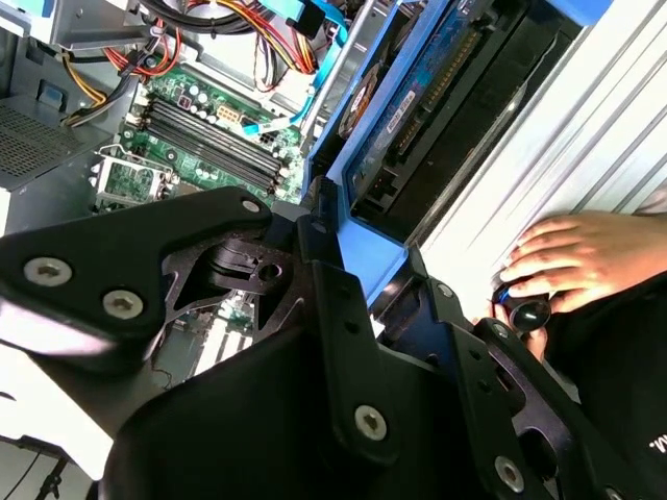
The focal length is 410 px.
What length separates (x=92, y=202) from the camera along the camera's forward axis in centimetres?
43.1

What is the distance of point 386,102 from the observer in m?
0.15

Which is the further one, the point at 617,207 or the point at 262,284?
the point at 617,207

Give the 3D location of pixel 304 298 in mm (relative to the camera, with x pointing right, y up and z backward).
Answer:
(-6, -11, -94)

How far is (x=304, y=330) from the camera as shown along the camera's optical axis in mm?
87

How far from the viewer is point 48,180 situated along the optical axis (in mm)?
319

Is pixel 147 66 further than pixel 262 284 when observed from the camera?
Yes

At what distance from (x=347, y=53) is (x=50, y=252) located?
21.9 centimetres

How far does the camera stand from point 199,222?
94 mm

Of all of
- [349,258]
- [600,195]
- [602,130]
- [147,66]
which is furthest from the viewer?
[600,195]

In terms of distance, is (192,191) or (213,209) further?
(192,191)

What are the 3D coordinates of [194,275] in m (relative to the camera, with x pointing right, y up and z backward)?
(-0.034, -0.007, -0.102)

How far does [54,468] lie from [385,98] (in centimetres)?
163.2

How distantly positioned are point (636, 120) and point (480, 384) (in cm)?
44.8

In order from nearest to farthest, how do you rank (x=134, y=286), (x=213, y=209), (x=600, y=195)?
(x=134, y=286) → (x=213, y=209) → (x=600, y=195)

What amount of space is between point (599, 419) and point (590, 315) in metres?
0.14

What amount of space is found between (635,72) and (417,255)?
39.4 cm

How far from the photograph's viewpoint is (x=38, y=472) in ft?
4.34

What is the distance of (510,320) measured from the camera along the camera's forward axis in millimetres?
466

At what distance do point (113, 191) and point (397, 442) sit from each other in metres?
0.44

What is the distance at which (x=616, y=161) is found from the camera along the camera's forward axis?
16.86 inches

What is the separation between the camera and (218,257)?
10.3cm

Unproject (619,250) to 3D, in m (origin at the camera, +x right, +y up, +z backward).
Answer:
(0.295, -0.003, -0.419)
